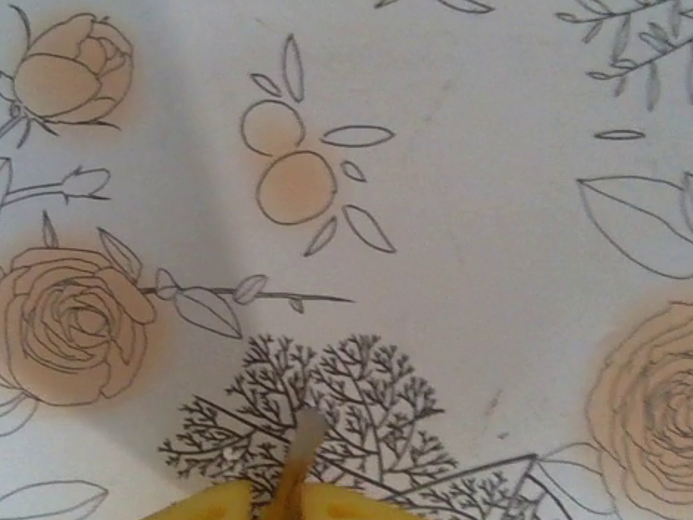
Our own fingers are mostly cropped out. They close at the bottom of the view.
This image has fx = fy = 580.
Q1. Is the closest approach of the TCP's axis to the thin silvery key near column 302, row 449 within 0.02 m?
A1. yes

